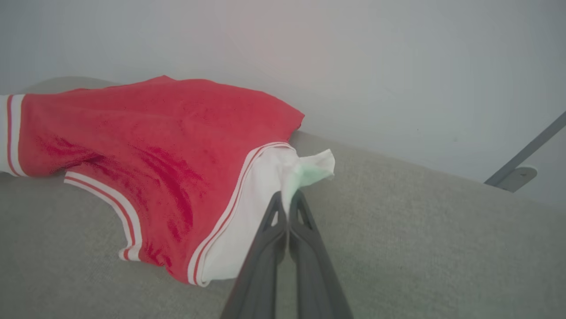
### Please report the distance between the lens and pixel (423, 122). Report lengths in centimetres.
40.8 cm

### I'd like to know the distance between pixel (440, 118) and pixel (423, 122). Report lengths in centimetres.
2.7 cm

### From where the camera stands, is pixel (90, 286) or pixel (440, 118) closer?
pixel (90, 286)

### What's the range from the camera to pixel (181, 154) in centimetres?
25.4 cm

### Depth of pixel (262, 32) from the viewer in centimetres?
37.8 cm

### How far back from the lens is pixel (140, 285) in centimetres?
19.0 cm

